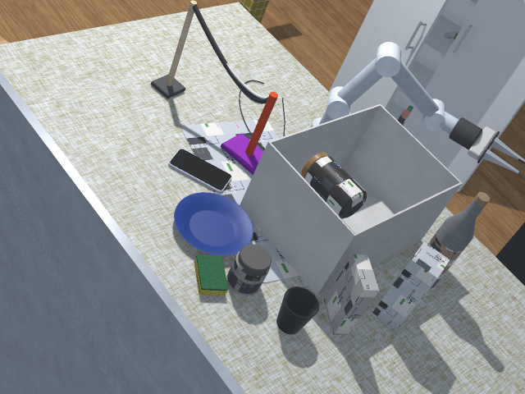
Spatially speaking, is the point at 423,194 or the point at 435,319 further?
the point at 423,194

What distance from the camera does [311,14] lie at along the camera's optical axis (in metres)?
4.211

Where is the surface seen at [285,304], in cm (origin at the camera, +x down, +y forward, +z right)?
(22.6, 163.5, 4.9)

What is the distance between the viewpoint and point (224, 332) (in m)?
1.637

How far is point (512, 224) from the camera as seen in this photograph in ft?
11.554

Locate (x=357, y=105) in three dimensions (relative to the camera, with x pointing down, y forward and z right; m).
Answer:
(-0.407, 3.449, 0.422)

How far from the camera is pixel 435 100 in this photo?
2.236 metres

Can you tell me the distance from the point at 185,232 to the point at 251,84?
655 mm

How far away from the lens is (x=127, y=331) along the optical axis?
4.903 ft

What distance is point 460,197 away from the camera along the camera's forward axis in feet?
11.597

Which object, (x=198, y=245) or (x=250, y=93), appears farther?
(x=250, y=93)

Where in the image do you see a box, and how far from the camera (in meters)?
(411, 286), 1.706 meters

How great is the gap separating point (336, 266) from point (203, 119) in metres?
0.609

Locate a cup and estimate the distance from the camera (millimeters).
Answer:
(298, 305), 1708 millimeters

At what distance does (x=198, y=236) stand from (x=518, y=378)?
819 mm

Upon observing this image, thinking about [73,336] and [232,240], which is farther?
[232,240]

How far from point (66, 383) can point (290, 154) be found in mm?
753

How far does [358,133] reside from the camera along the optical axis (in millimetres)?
2042

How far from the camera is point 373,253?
1.832 meters
